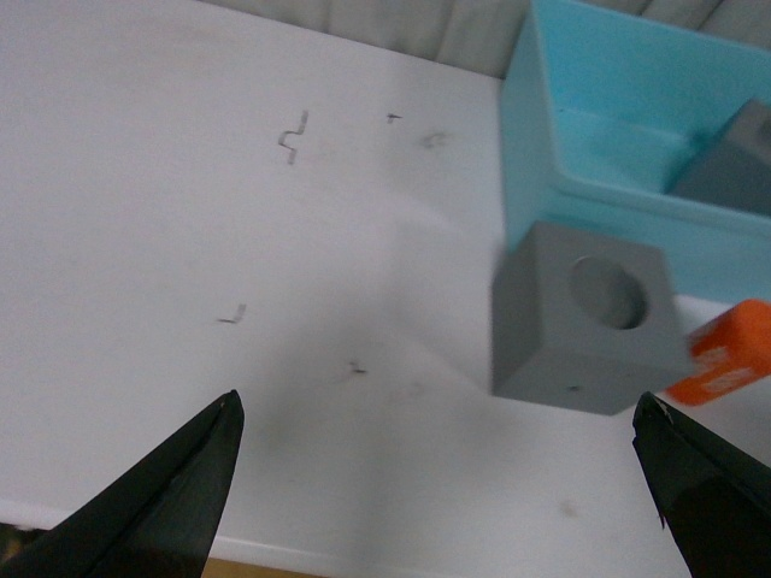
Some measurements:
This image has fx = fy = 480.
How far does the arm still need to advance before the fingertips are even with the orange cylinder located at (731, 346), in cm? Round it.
16 cm.

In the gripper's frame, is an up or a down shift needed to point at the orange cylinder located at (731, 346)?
Down.

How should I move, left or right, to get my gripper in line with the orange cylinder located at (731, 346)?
Right.

